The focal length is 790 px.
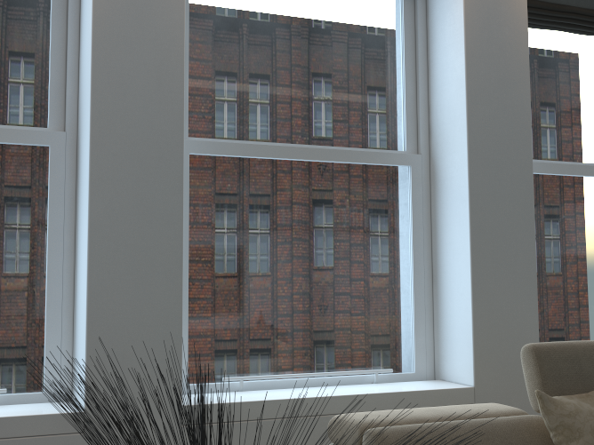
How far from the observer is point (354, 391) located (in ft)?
12.1

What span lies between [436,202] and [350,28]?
1.02 m

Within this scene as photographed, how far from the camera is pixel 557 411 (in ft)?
9.41

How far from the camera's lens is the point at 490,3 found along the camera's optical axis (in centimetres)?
404

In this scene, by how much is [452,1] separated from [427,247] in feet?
4.19

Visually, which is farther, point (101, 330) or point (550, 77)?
point (550, 77)

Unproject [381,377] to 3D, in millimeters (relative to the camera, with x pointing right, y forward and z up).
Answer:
(424, 4012, -780)

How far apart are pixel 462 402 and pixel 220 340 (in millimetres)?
1189

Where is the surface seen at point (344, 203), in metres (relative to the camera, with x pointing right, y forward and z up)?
(0.24, 4.00, 0.09)

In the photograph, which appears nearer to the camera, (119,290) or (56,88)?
(119,290)

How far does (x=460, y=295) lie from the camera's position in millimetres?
3958

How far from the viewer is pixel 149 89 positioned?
10.7 ft

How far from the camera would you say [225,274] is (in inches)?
146

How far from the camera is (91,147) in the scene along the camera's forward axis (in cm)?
316

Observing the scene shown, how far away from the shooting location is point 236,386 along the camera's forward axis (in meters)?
3.69

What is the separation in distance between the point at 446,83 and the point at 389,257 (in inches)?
37.3

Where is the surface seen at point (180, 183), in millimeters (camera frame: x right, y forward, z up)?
(-494, 3303, 165)

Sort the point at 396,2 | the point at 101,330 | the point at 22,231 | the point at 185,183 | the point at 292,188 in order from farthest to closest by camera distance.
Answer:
the point at 396,2, the point at 292,188, the point at 185,183, the point at 22,231, the point at 101,330

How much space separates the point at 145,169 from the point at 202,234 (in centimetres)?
55

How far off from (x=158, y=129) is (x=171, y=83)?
209 mm

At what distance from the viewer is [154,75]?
3.29 meters

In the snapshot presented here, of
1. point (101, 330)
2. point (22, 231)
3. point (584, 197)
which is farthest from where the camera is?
point (584, 197)

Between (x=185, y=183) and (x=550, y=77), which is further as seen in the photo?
(x=550, y=77)
